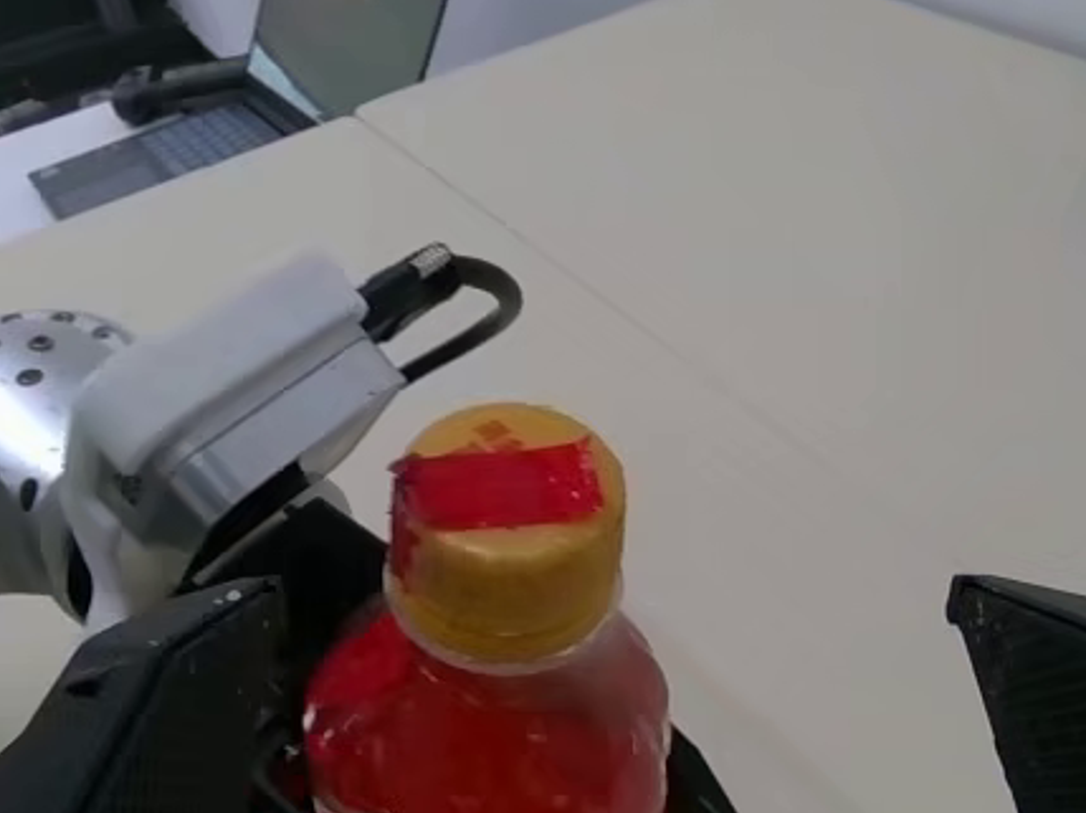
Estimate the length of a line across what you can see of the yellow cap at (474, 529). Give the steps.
Actual span ~ 2.9 cm
Endpoints: (395, 522), (621, 543)
Span in pixels = sqrt((621 - 395)**2 + (543 - 522)**2) = 227 px
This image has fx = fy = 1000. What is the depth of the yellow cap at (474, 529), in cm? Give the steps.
Depth = focal length * actual span / span in pixels = 1000 * 2.9 / 227 = 12.8 cm
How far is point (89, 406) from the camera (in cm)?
14.2
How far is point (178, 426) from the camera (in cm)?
14.1
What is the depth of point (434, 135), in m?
0.661
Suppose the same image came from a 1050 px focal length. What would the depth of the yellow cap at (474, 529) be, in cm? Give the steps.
Depth = focal length * actual span / span in pixels = 1050 * 2.9 / 227 = 13.4 cm
